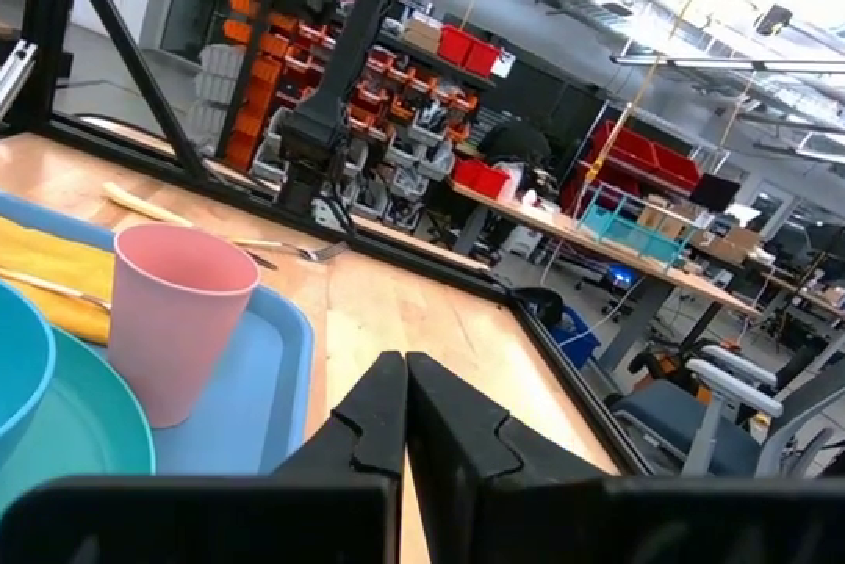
Measured across, the cup near (155,287) comes to 0.065 m.
